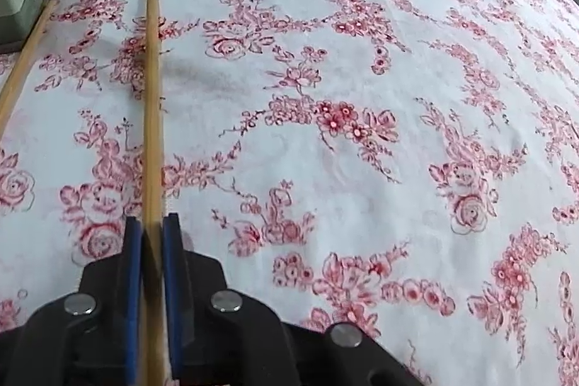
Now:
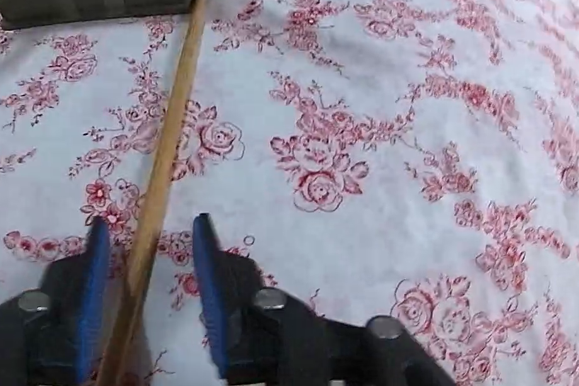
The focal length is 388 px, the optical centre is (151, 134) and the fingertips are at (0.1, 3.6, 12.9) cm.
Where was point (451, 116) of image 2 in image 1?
[293, 147]
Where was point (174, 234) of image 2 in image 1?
out of view
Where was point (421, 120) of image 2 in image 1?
[248, 156]
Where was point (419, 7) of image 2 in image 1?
[288, 15]
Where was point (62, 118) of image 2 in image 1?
out of view
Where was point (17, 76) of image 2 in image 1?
out of view
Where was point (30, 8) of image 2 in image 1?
out of view
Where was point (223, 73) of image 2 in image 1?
[35, 116]
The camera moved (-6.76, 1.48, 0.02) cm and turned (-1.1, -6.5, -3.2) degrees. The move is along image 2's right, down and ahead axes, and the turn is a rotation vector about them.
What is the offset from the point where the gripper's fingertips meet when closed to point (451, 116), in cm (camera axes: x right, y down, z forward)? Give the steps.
Same point in image 1: (293, 147)
Lens distortion: too large to triangulate
Depth ≈ 14.3 cm
Right of the camera ≈ 14.2 cm
Down from the camera ≈ -0.9 cm
Offset = (right, down, depth) - fingertips = (14.2, -0.9, 14.3) - (0.1, 3.6, 12.9) = (14.1, -4.5, 1.4) cm
If I closed now, would that point be between the fingertips? no
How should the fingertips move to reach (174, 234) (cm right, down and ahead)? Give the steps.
Same point in image 1: out of view, so can't triangulate
Depth ≈ 13.3 cm
Right of the camera = (x - centre x) · depth / focal length = (174 - 151) · 13.3 / 388 = 0.8 cm
Down from the camera = (y - centre y) · depth / focal length = (234 - 134) · 13.3 / 388 = 3.4 cm
Offset = (right, down, depth) - fingertips = (0.8, 3.4, 13.3) - (0.1, 3.6, 12.9) = (0.7, -0.2, 0.4) cm
If I closed now, would that point be between the fingertips? yes
